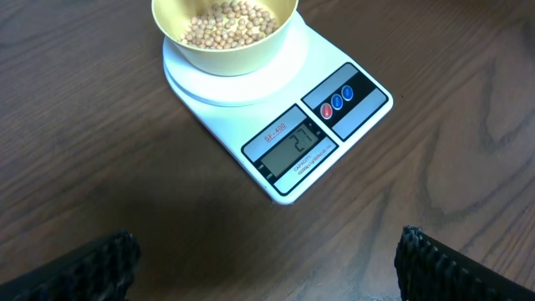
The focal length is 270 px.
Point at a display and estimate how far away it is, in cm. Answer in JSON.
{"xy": [299, 141], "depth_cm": 23.5}
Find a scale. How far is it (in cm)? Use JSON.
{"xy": [287, 114], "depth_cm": 24.3}
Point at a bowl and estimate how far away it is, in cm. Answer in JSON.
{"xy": [232, 62], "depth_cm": 21.3}
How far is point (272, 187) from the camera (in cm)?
22.0
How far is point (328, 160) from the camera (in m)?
0.232
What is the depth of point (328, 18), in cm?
32.2
